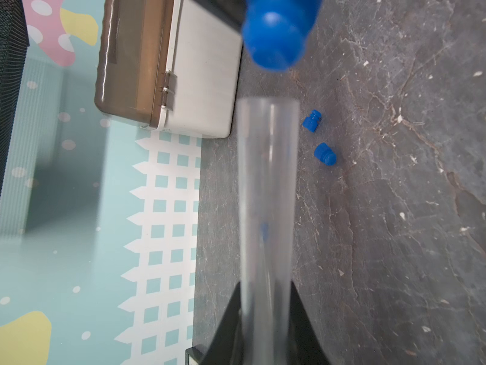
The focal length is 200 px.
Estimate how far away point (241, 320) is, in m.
0.072
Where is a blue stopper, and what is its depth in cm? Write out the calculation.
Location: (324, 154)
Edges: (316, 146), (334, 163)
Size in the image = √((334 - 316)² + (163 - 146)²) = 25 px
Actual size ≈ 2.5 cm
Depth = focal length × actual size / size in the image = 200 × 2.5 / 25 = 20.0 cm
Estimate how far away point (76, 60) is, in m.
0.479
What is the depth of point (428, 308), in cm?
13.8
